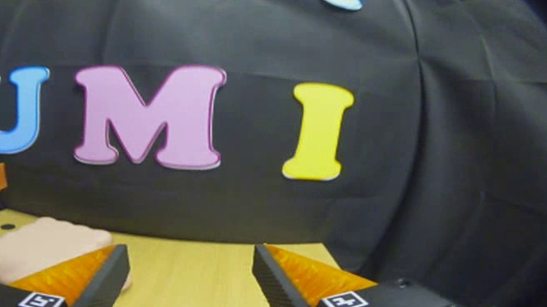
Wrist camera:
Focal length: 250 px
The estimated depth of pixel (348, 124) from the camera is sixty-seven centimetres.
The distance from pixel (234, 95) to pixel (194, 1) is thirty centimetres.
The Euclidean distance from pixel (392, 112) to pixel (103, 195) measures eighty-nine centimetres.
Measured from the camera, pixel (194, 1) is fifty centimetres away.
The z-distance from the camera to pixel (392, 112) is seventy centimetres.
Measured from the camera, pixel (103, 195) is fifty-four centimetres away.
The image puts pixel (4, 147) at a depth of forty-one centimetres.
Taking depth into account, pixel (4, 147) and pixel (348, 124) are one hundred one centimetres apart.
